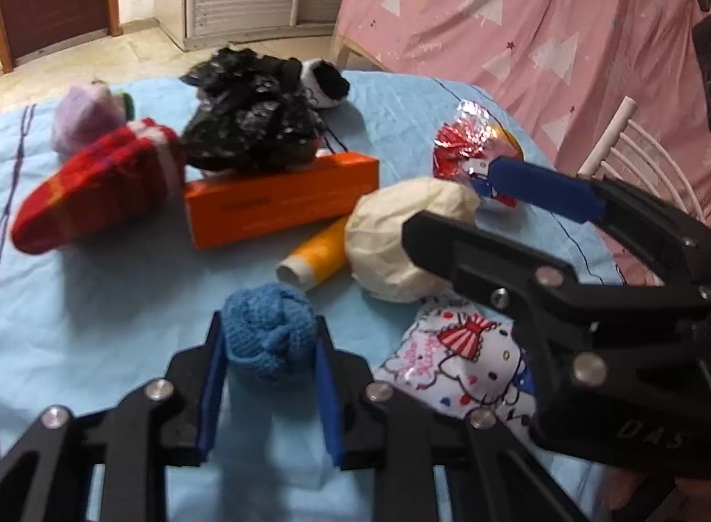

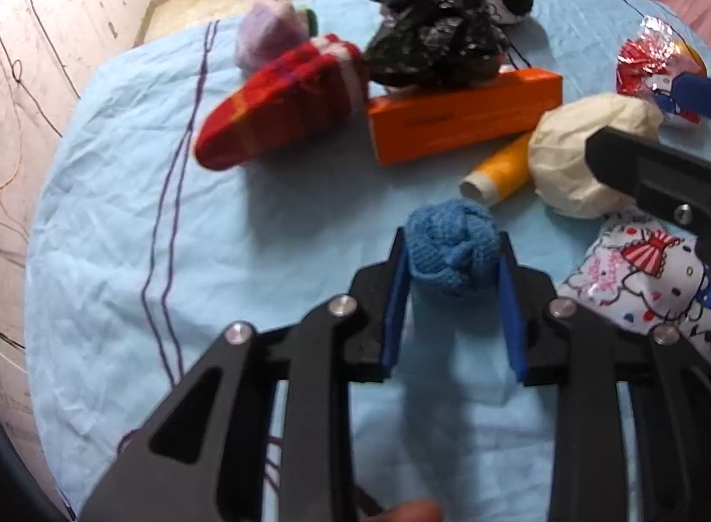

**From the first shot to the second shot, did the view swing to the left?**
yes

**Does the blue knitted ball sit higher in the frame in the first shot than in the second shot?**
no

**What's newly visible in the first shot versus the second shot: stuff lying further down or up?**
up

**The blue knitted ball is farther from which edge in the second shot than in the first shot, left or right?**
left

